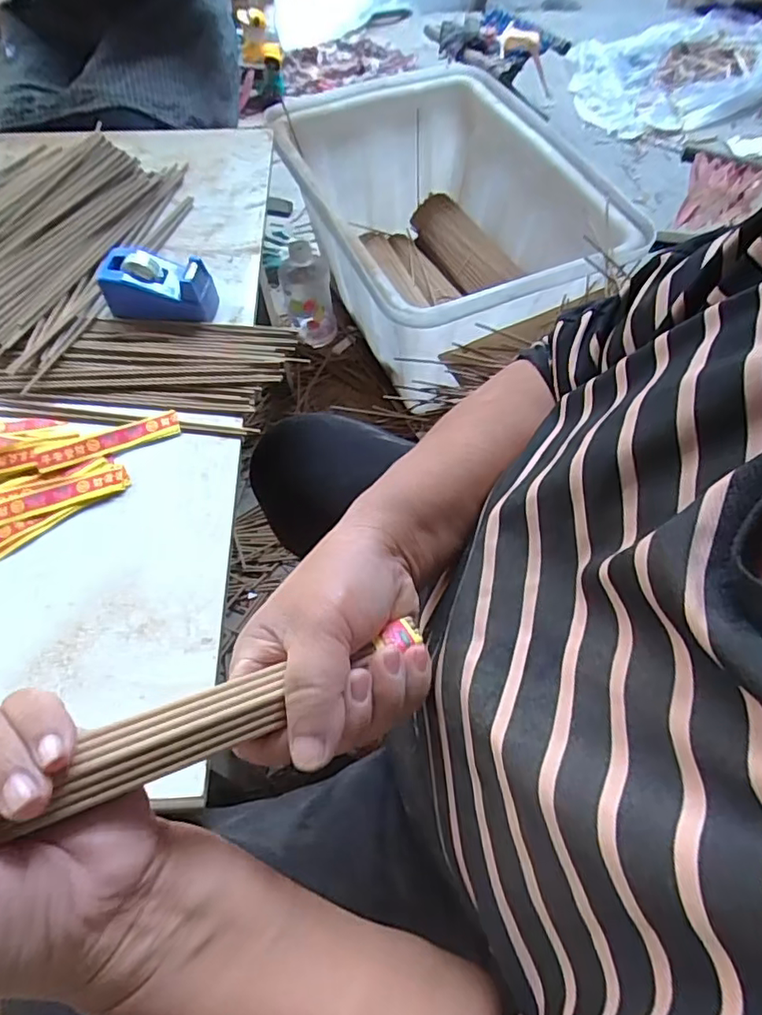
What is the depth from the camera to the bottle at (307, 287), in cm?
109.4
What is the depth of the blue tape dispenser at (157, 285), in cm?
55.2
